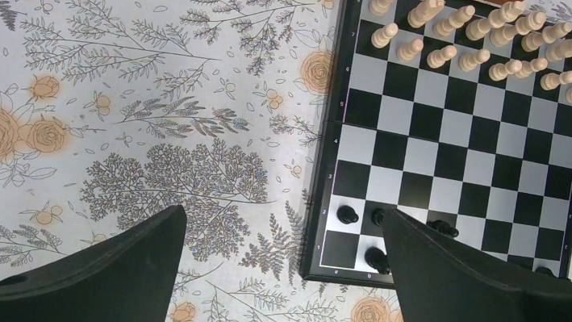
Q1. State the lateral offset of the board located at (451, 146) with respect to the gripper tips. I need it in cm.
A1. 15.4 cm right, more or less.

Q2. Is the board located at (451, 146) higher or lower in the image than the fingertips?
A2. In the image, the board located at (451, 146) appears higher than the fingertips.

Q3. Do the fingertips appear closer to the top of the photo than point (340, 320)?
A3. Yes.

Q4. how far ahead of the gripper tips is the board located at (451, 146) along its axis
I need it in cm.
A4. Close to 14.6 cm.

